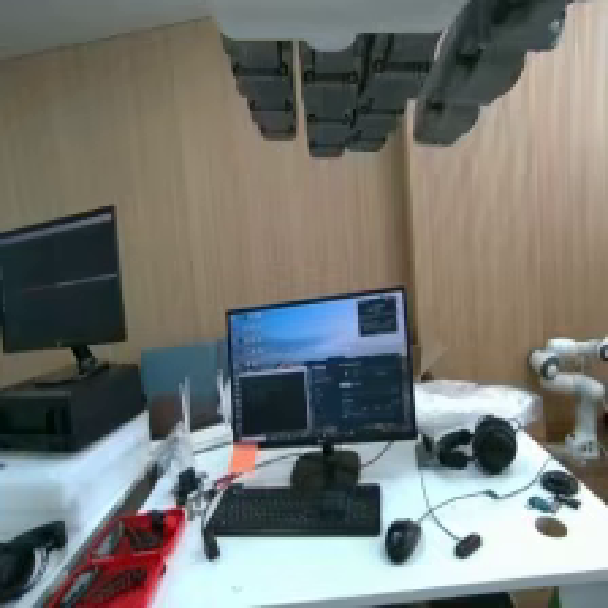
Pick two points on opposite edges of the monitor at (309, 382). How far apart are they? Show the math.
Actual size ≈ 53.5 cm
Edges: (231, 389), (409, 375)
Size in the image = sqrt((409 - 231)^2 + (389 - 375)^2) = 179 px
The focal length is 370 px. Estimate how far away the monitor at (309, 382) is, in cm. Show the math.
Distance from the camera = focal length * actual size / size in the image = 370 * 53.5 / 179 = 110.6 cm
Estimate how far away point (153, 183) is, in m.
2.805
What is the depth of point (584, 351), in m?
2.348
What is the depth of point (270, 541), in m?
0.889
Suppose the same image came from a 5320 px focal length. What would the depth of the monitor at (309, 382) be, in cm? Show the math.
Distance from the camera = focal length * actual size / size in the image = 5320 * 53.5 / 179 = 1590.1 cm
